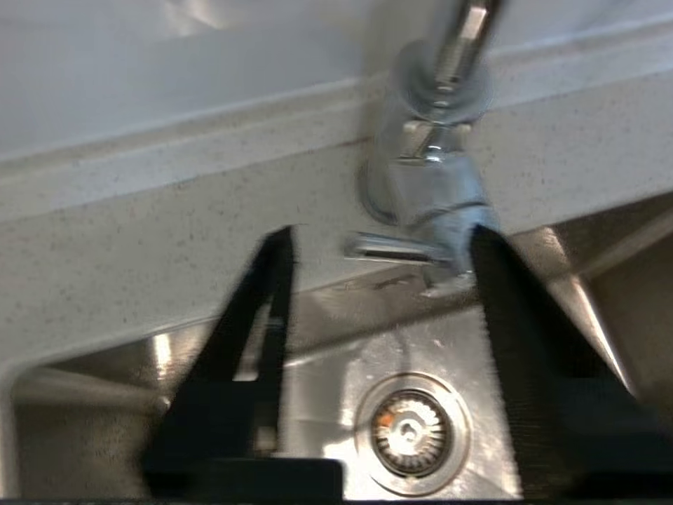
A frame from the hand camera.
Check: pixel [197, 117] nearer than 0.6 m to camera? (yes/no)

Yes.

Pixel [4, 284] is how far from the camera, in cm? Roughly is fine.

It's roughly 27 cm from the lens.

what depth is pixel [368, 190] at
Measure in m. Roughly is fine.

About 0.30 m.

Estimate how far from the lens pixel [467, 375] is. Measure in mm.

Roughly 494 mm.

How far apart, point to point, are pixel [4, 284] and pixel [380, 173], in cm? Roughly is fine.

Around 23 cm, point to point.

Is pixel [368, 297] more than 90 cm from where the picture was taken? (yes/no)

No.

